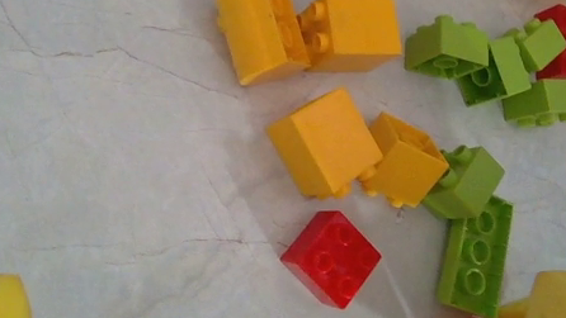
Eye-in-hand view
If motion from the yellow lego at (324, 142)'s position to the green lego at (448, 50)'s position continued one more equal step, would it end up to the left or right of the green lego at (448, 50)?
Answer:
Right
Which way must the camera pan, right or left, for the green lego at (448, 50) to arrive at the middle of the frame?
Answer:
Right
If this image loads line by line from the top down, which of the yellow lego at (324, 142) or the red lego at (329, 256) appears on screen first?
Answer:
The yellow lego
